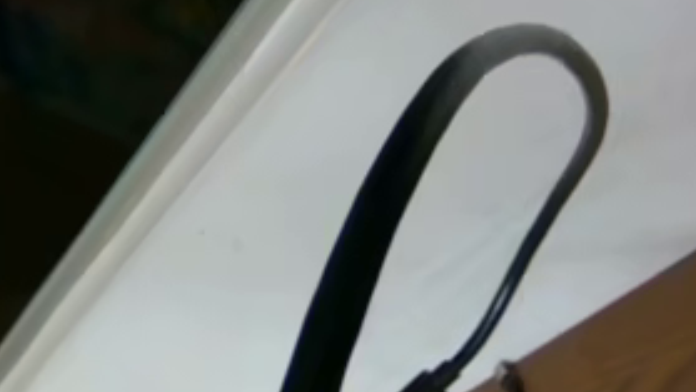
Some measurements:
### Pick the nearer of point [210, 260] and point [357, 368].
Point [210, 260]

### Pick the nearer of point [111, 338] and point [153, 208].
Point [153, 208]

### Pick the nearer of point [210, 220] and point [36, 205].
Point [210, 220]

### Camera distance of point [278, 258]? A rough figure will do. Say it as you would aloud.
Twenty-four inches

